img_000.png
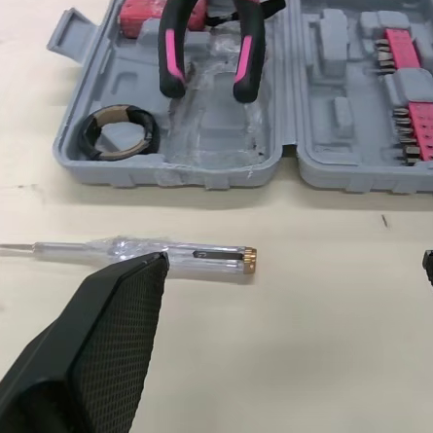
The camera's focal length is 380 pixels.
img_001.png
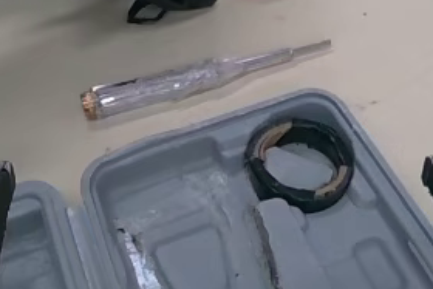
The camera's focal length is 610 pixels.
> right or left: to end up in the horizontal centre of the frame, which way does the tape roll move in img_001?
left
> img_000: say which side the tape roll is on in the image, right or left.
left
